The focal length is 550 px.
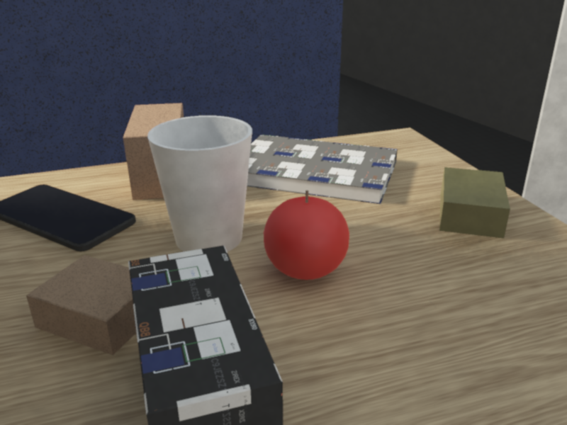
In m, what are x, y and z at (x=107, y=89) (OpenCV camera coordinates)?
(-0.297, -0.208, 0.923)

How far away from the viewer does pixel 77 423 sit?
32.8 cm

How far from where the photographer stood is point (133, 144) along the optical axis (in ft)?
1.856

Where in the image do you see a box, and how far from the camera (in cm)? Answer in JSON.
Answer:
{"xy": [87, 304], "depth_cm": 38.1}

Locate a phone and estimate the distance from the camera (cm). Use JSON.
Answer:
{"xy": [64, 217], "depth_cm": 54.4}

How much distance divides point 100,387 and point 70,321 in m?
0.057

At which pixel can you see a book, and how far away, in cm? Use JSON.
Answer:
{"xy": [321, 168], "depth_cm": 62.5}

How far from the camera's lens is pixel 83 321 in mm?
376

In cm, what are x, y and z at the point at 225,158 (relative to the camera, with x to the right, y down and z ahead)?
(-4.7, -4.4, 44.5)

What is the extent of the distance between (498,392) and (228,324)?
18.2cm

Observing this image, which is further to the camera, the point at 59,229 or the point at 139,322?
the point at 59,229

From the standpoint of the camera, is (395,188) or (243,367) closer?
(243,367)

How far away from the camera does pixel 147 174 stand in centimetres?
58.3

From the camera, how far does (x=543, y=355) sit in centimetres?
37.7

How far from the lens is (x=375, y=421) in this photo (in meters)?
0.329

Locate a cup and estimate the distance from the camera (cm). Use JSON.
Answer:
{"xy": [203, 178], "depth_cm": 44.7}

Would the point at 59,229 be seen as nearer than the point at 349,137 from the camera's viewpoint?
Yes

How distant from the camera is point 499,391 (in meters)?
0.349

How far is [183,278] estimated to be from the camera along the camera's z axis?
336 mm

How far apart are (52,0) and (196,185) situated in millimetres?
570

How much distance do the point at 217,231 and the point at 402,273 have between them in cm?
16.4
